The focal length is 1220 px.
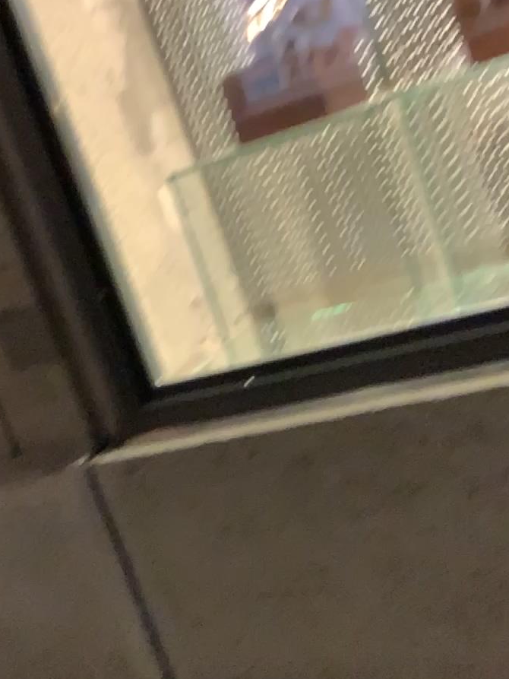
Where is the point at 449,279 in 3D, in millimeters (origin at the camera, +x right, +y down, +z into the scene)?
(243, -75, 1551)

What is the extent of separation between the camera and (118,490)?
166cm

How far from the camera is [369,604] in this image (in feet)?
5.14

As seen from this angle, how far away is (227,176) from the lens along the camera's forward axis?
2.14 metres

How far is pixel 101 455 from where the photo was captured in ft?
5.39

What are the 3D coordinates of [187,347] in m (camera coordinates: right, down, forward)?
(-0.10, 0.01, 1.78)

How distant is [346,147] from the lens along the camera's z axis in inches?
81.4

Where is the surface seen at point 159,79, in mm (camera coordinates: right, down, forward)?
(-160, -432, 2042)

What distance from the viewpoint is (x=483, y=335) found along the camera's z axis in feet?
4.68

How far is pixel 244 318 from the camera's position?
217 cm

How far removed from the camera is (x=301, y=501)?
156 cm

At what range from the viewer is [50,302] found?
1.65 metres
